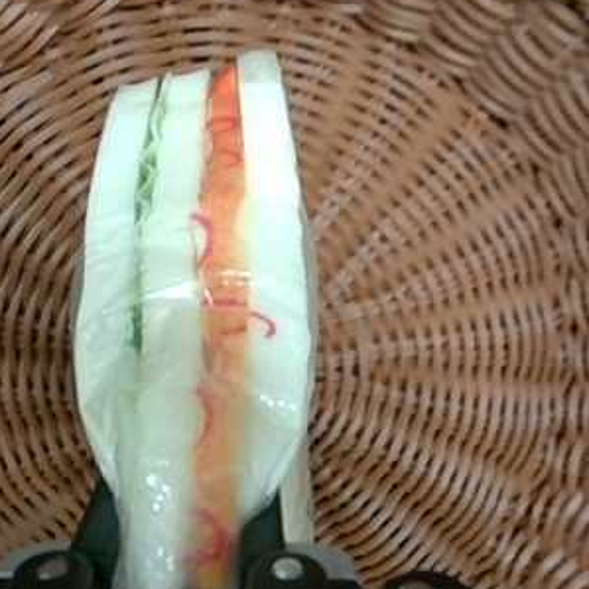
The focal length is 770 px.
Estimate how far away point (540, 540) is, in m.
0.24
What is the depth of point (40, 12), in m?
0.22
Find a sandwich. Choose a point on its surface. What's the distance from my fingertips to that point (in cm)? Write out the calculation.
Where the fingertips would meet: at (192, 511), depth ≈ 16.3 cm
Sandwich: at (197, 375), depth ≈ 14.3 cm
Forward = object depth − fingertip depth = 14.3 − 16.3 = -2.0 cm
Right of the fingertips ≈ 0.3 cm
Down from the fingertips ≈ -3.2 cm
Total distance = √(forward² + right² + down²) = √((-2.0)² + 0.3² + (-3.2)²) = 3.8 cm
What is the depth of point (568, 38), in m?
0.20
